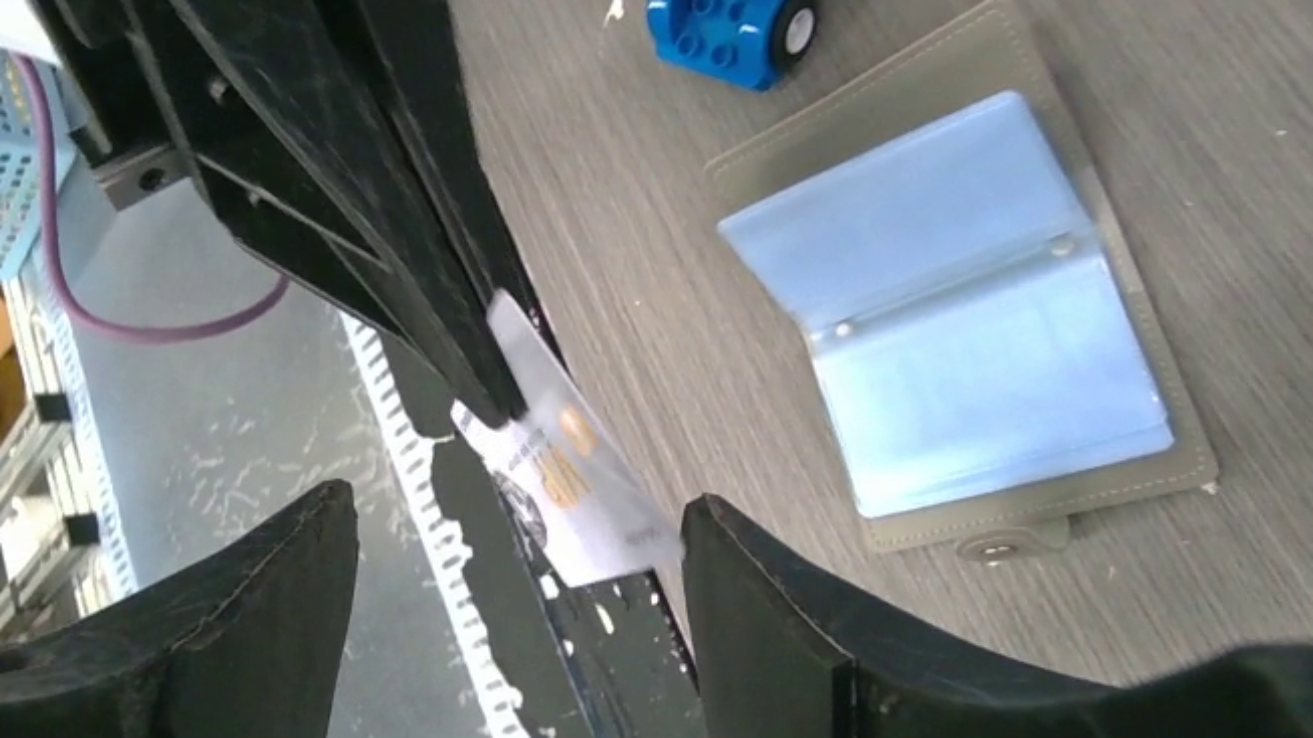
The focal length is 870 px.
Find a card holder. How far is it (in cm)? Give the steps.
Location: (917, 226)
Edges: (853, 83), (1067, 536)
Span in the image = sqrt((1067 - 853)**2 + (536 - 83)**2) = 501 px
Actual span ~ 16.8 cm
Depth = focal length * actual span / span in the image = 870 * 16.8 / 501 = 29.2 cm
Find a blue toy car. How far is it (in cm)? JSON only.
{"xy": [734, 17], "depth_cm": 31.9}
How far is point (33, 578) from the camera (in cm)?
79.4
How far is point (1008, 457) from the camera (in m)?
0.276
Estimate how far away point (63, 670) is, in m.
0.067
